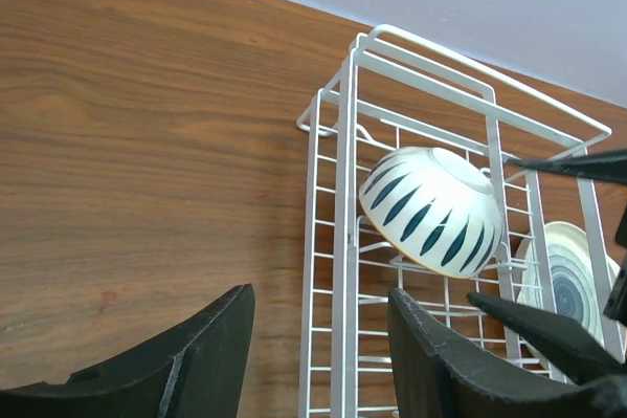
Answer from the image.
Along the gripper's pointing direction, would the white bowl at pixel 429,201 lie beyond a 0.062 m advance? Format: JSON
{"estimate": true}
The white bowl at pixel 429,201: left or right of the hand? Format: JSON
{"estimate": "right"}
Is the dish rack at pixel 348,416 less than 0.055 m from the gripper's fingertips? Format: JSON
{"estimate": false}
